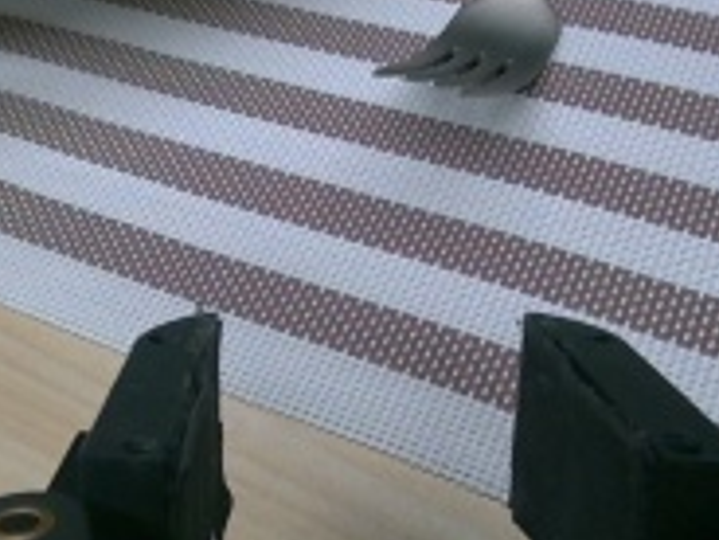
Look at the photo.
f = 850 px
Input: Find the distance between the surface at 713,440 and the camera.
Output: About 7.3 cm
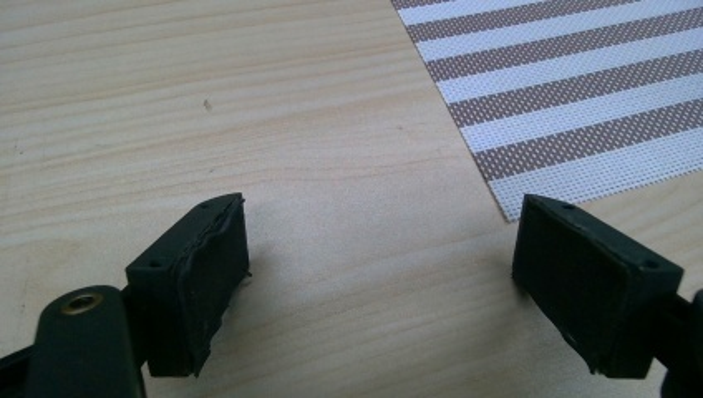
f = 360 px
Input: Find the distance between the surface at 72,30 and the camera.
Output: About 15.2 cm
